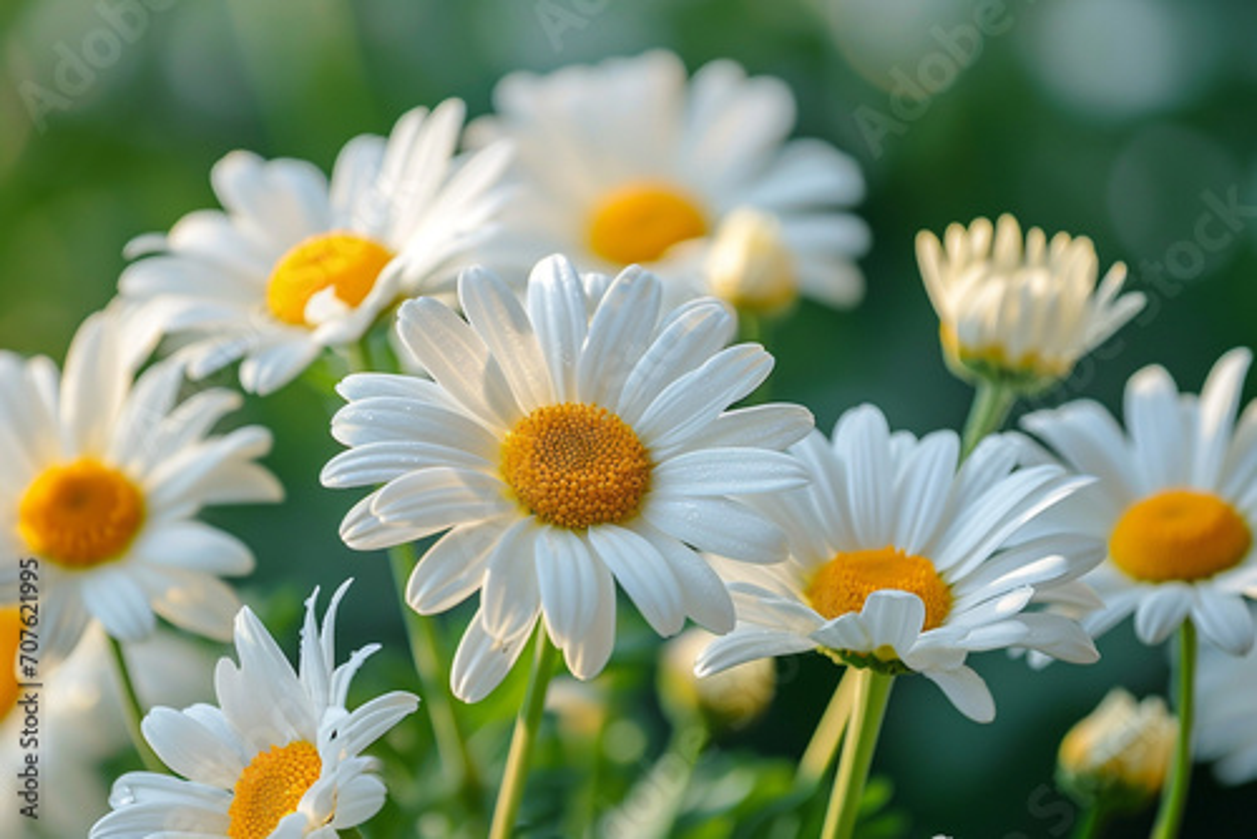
Query: What depth would a depth sensor at the camera report for the point at x=773, y=111?
Result: 35.8 centimetres.
Query: Depth of the pale yellow bud located at x=1119, y=749 from the viewer?
Result: 25.1 centimetres.
Query: Quick one: the unopened bud located at x=752, y=265 or the yellow disc floret located at x=576, y=465, which is farther out from the camera?
Result: The unopened bud.
Query: Work out whether the point at x=1072, y=265 or the point at x=692, y=164 is the more distant one.
Result: The point at x=692, y=164.
Query: The yellow disc floret located at x=576, y=465 and the unopened bud located at x=752, y=265: distance?
Result: 7.7 centimetres.
Query: Give me the range from the camera to the point at x=594, y=229.
Result: 33.2 centimetres.
Query: how far away is the point at x=1072, y=265 from the pale yellow bud located at x=1119, y=749
Result: 5.6 centimetres.
